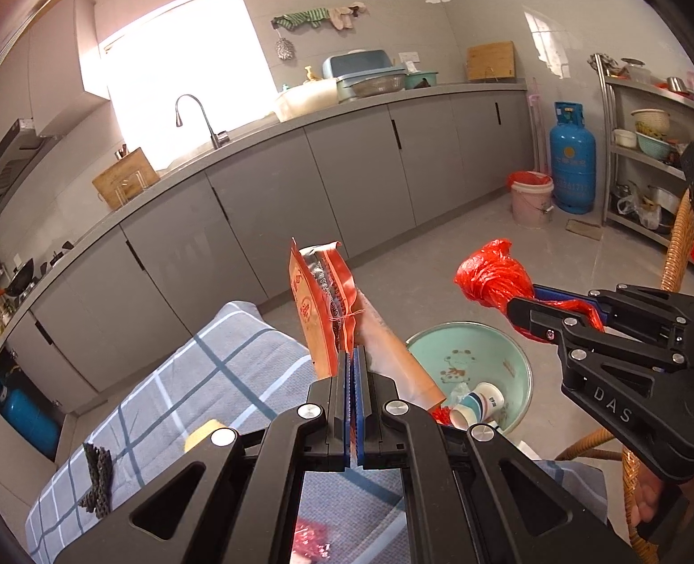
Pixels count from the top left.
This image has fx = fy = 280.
From where the camera stands, is the orange foil snack wrapper at 321,307 or the basin at 516,365 closer?
Answer: The orange foil snack wrapper.
Checking: how far is the pink bucket at 531,197 from my camera right now? Roughly is fine.
Answer: 1.10 meters.
Depth to the red bag at 489,275, please. Roughly is fine.
Answer: 0.17 meters.
Which is farther out, the checked grey-blue cloth at 207,374 or the spot at pixel 362,87?
Answer: The spot at pixel 362,87.
How far is the blue gas cylinder at 572,173 from where the picture was taken? Roughly is fine.
Answer: 1.06 meters.
